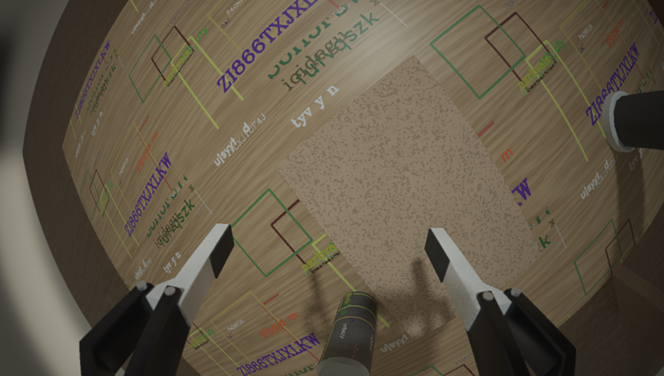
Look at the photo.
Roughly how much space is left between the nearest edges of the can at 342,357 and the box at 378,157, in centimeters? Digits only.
2.7
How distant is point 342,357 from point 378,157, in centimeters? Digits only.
19.1
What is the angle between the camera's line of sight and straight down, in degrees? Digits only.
15
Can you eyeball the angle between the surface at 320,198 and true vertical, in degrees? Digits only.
90
